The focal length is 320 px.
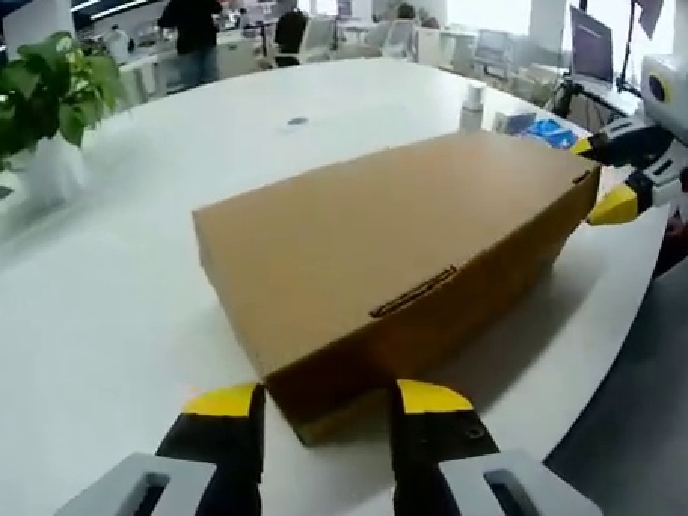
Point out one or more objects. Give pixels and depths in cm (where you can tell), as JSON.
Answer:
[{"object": "white table", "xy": [59, 335]}, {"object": "closed cardboard box", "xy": [402, 261], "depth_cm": 12.3}, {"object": "potted plant", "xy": [38, 112]}]

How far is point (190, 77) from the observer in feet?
7.062

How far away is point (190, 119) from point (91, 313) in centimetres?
53.7

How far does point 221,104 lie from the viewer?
68.1cm

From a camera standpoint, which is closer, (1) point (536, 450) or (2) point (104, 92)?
(1) point (536, 450)

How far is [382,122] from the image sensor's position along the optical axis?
550mm

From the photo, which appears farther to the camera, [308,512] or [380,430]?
[380,430]

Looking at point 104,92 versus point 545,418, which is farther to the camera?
point 104,92

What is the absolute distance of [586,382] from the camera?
191 mm

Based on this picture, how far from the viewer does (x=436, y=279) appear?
113 millimetres

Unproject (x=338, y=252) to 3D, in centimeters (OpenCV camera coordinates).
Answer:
(-0.2, -0.2, 13.1)

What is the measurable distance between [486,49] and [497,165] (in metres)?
4.886

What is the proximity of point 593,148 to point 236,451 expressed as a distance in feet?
1.097

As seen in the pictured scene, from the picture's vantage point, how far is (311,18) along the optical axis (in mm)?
2070

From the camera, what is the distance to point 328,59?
2.650 metres

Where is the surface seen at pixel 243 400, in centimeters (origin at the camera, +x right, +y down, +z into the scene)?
(-3.2, 4.7, 9.4)

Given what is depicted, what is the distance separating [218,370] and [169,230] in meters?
0.197

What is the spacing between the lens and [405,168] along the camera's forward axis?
198 mm
